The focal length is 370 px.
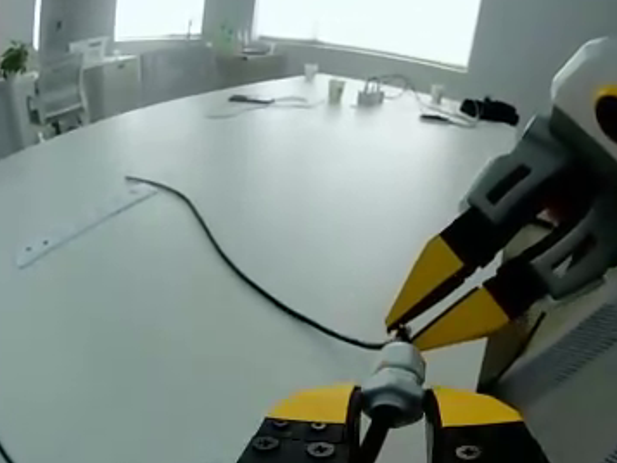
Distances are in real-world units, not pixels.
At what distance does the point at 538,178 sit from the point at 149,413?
1.125ft

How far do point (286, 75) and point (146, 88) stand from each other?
4.469 ft

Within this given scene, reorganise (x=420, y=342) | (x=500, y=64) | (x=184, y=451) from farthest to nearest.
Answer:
(x=500, y=64) → (x=184, y=451) → (x=420, y=342)

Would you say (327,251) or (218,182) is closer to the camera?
(327,251)

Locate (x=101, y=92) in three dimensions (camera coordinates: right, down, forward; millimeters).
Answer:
(-2115, -1296, 3007)

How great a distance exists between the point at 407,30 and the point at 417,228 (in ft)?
7.460

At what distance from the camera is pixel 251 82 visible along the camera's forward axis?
267.4 centimetres

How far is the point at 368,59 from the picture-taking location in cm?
244.8

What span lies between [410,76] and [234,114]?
1.693 metres

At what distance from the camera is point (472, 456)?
64mm

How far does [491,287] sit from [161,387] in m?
0.297

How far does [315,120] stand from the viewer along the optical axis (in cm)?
112.4

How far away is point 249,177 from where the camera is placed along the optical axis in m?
0.708

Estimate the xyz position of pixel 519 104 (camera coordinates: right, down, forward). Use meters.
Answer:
(1.333, -0.840, 1.987)

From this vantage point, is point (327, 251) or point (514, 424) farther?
point (327, 251)

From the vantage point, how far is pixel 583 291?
130 millimetres

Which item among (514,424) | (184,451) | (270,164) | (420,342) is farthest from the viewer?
(270,164)

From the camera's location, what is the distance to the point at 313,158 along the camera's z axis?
823 mm

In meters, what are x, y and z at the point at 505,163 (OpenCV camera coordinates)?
(0.099, -0.035, 0.164)

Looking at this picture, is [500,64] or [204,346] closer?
[204,346]

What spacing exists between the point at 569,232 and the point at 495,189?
44 millimetres

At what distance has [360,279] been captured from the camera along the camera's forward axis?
18.00 inches

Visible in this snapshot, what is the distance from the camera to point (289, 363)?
0.339m
